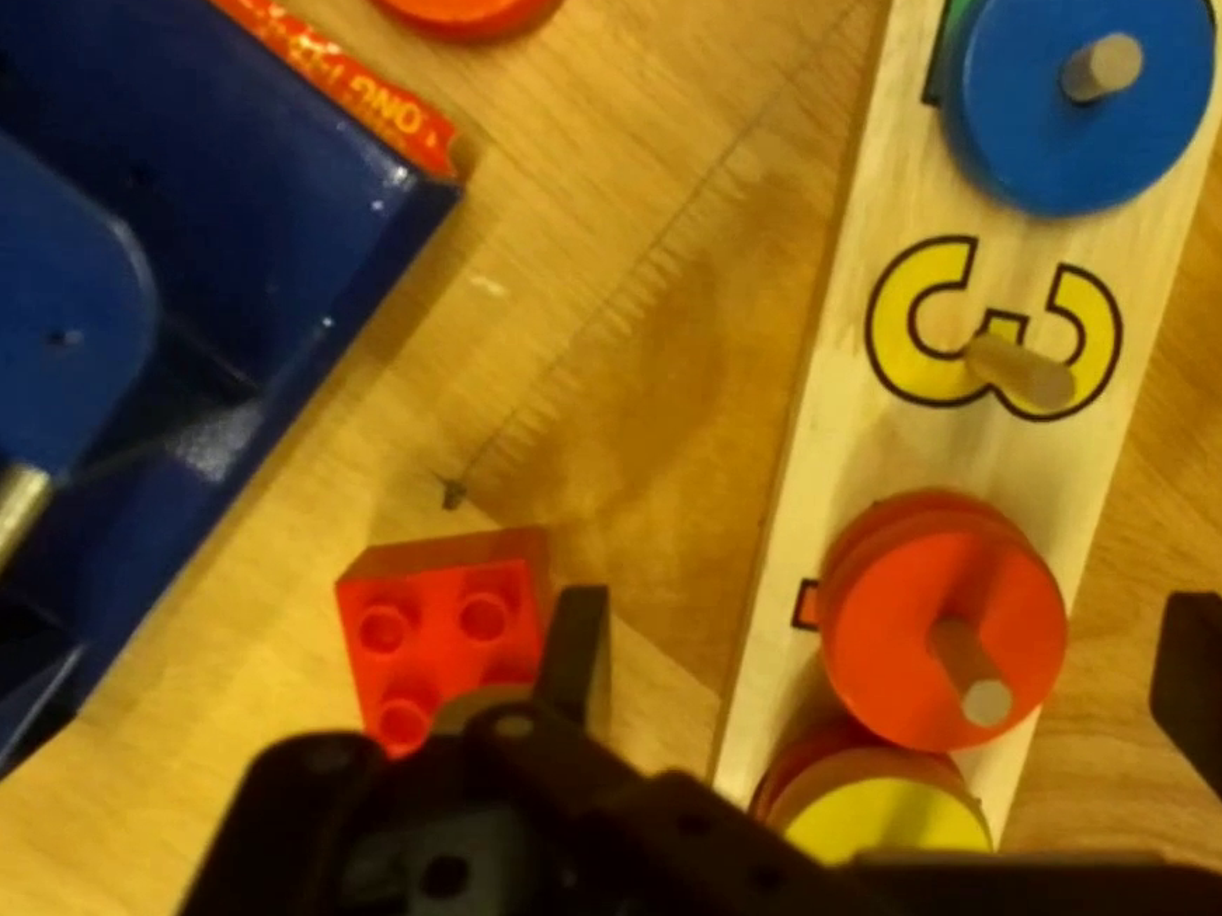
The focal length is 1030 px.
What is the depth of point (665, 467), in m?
0.180
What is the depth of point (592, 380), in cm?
17.6
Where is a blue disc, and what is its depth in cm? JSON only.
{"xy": [1037, 139], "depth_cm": 14.5}
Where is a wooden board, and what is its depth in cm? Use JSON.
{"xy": [831, 399], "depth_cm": 16.5}
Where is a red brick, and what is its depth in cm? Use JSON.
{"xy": [444, 638], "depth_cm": 16.5}
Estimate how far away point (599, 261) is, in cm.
17.1
